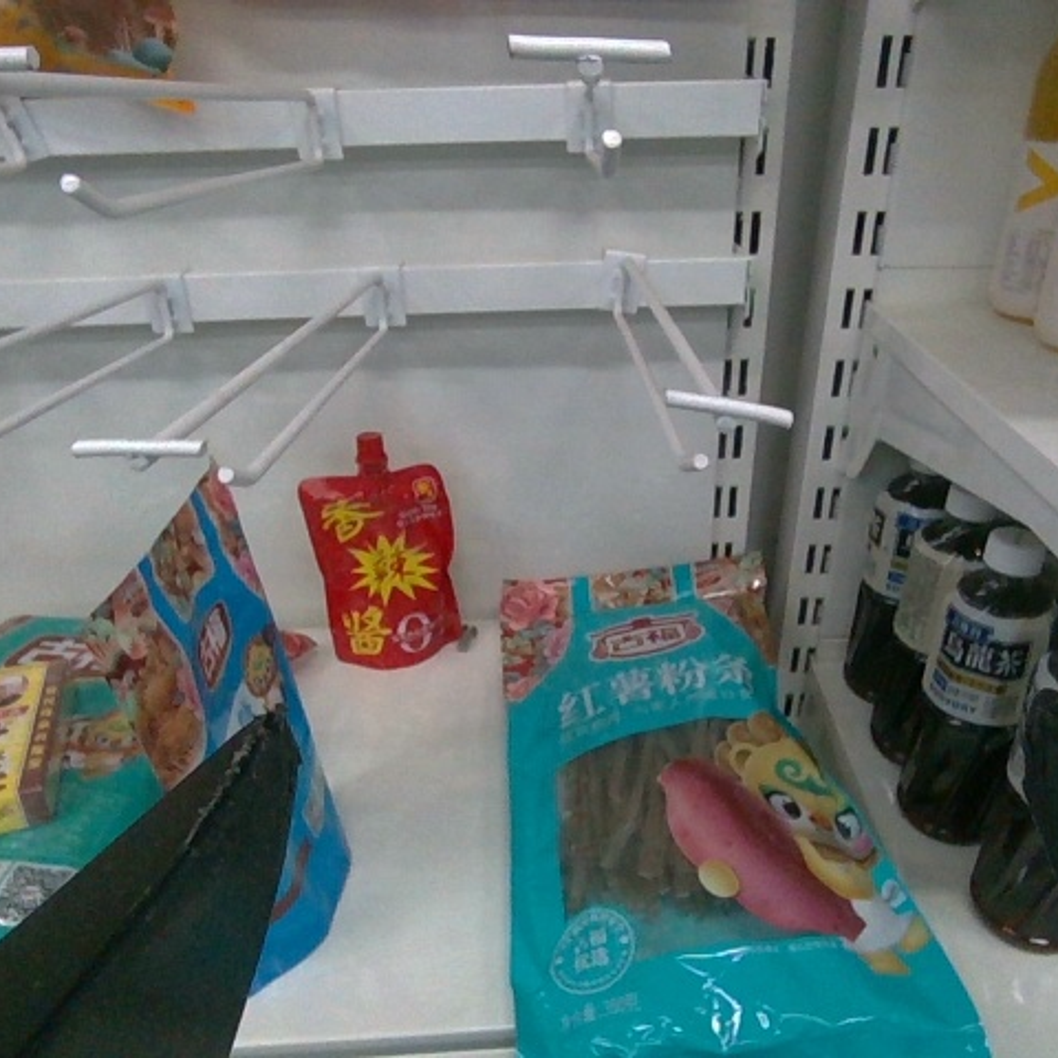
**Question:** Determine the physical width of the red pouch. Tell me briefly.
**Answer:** Somewhere near 9.3 centimetres.

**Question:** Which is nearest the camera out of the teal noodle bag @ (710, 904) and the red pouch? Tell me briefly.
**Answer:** The teal noodle bag, it seems.

